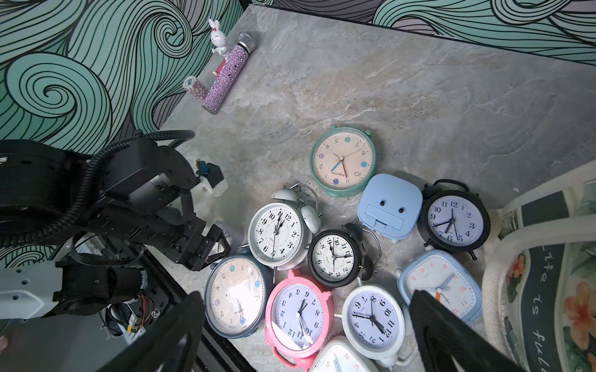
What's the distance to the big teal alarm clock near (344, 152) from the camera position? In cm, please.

~39cm

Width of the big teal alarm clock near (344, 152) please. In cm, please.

~12cm

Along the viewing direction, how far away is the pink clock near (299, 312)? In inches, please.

~13in

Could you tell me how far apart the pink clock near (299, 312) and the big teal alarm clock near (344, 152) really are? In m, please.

~0.27m

